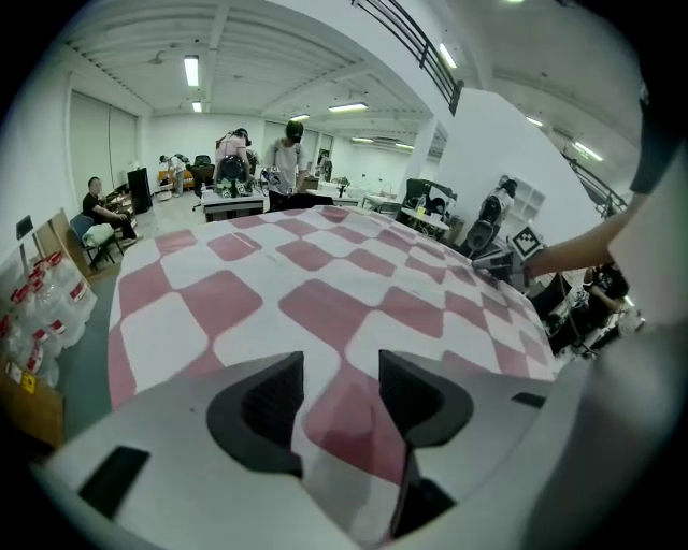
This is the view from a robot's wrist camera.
Quick one: depth of the spot at pixel (478, 304) in millimetres? Roughly is fine. Answer in JSON.

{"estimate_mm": 228}

Depth ordering question: the spot at pixel (470, 290) in front of the spot at pixel (427, 185) relative to the camera? Answer in JSON.

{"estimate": true}

Checking: how far is the spot at pixel (218, 205) from my camera right now in millimetres? Roughly is fine. Answer in JSON.

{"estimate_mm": 1243}

What distance is the spot at pixel (354, 222) from the camera at in millimetres? Roughly is fine. Answer in JSON.

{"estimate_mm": 414}

